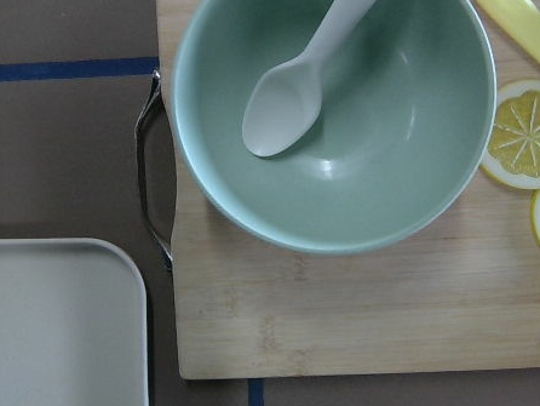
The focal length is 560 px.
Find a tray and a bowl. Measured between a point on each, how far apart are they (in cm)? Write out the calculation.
Tray: at (452, 298), depth ≈ 30.5 cm
Bowl: at (390, 153), depth ≈ 27.5 cm
Offset in the image plane ≈ 8.8 cm
Depth offset = 30.5 - 27.5 = 3.0 cm
Distance = √(offset in the image plane² + depth offset²) = √(8.8² + 3.0²) = 9.3 cm
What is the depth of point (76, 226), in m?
0.33
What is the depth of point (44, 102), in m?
0.33
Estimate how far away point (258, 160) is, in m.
0.28
